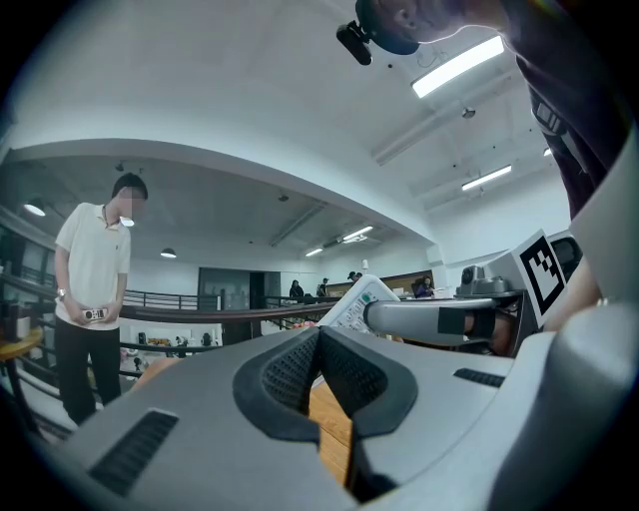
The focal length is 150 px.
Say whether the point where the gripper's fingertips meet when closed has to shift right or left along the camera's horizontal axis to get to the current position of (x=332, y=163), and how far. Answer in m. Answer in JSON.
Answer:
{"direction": "right", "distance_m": 0.153}

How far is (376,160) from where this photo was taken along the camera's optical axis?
2.71m

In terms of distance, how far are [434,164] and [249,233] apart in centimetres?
642.6

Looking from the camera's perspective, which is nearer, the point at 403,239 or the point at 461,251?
the point at 461,251

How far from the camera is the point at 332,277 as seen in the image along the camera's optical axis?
22.048ft

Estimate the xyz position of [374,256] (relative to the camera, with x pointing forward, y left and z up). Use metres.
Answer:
(5.817, -2.157, -0.102)

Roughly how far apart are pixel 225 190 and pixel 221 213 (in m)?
1.18

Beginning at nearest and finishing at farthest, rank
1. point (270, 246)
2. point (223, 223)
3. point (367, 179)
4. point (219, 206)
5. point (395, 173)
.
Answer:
point (367, 179)
point (395, 173)
point (219, 206)
point (223, 223)
point (270, 246)

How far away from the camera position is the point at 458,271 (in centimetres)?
364.4

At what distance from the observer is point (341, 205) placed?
76.14 inches

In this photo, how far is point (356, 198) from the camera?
1908mm

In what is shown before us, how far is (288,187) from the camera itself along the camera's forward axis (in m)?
1.52

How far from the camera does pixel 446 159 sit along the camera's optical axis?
256.7 centimetres

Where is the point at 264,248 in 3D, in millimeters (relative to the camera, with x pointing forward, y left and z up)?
(6420, 2503, 285)

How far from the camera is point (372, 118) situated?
202.3 centimetres

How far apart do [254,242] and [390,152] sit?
588.6cm

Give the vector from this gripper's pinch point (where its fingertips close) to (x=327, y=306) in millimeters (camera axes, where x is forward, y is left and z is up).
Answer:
(1172, -55, -408)

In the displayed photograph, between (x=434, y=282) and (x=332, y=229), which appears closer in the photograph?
(x=434, y=282)

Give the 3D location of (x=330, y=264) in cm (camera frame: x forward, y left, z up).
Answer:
(691.8, -47.0, -48.8)

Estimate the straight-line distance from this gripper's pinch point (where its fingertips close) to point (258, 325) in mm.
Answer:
1009

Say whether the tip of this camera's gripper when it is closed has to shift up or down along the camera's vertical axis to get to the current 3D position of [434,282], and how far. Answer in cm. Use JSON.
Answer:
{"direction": "down", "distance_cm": 86.0}

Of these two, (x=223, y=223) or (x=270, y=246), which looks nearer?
(x=223, y=223)

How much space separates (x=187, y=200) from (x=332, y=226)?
15.558 feet

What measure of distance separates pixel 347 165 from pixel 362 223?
3.42 meters

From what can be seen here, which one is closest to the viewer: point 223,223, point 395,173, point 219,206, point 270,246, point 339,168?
point 339,168

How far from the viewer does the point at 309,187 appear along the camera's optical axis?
154.9 centimetres

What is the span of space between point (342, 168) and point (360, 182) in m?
0.37
